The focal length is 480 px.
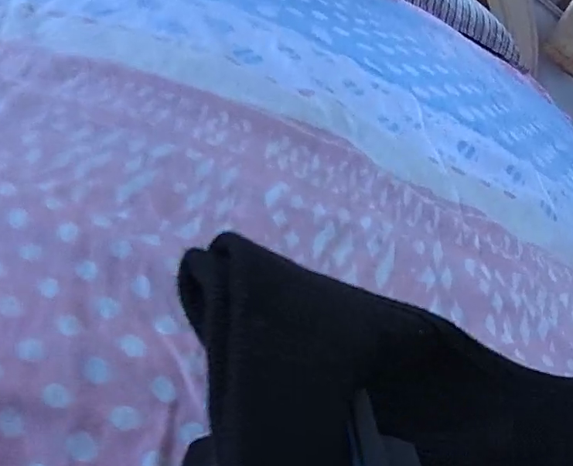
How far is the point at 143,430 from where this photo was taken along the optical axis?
0.142 m

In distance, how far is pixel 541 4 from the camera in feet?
5.300

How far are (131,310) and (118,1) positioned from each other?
0.345m

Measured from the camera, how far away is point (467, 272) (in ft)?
1.000

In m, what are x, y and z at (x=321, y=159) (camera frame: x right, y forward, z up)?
(0.024, 0.326, 0.051)

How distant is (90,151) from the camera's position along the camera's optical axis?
0.776ft

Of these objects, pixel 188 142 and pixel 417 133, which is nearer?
pixel 188 142

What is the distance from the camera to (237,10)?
0.495m

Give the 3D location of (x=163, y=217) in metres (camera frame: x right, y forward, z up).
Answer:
(-0.059, 0.224, 0.008)

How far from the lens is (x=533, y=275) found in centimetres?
34.3

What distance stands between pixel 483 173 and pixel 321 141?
213mm

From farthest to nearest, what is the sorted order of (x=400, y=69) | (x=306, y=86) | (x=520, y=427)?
1. (x=400, y=69)
2. (x=306, y=86)
3. (x=520, y=427)

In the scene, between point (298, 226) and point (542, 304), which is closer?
point (298, 226)

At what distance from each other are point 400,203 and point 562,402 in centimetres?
17.9

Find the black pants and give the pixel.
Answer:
(470, 393)

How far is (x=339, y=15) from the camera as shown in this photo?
72.9 cm

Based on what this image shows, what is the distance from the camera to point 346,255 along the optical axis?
10.43 inches

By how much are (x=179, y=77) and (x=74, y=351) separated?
0.764 feet
